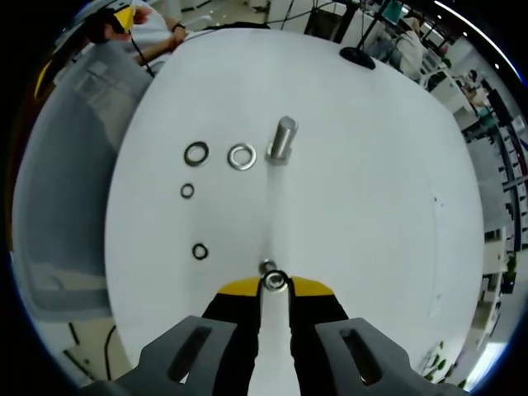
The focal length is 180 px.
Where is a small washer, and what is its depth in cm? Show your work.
Position in the image: (239, 148)
Opposite edges: (228, 157), (256, 157)
Size in pixels = 256 - 228 = 28 px
Actual size ≈ 3.5 cm
Distance = focal length · actual size / size in pixels = 180 · 3.5 / 28 = 22.5 cm
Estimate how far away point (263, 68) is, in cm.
25.4
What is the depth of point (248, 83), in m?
0.24
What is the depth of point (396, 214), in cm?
22.1
